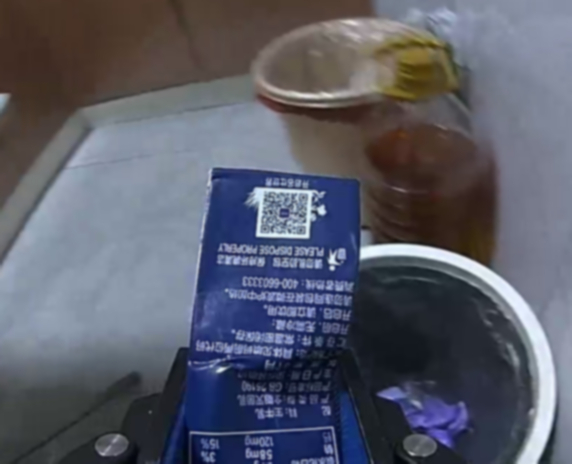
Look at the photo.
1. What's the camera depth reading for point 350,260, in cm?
Approximately 9.8 cm.
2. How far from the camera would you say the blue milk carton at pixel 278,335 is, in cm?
Approximately 9.3 cm.
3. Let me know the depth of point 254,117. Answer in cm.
Approximately 106.7 cm.
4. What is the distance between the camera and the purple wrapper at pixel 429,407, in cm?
Approximately 42.8 cm.
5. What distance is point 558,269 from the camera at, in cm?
Approximately 28.8 cm.
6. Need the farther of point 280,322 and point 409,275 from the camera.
Point 409,275.
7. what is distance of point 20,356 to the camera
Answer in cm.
Approximately 71.4 cm.
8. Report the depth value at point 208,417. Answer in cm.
Approximately 8.7 cm.
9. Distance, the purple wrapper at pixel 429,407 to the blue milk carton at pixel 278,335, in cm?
Approximately 40.4 cm.
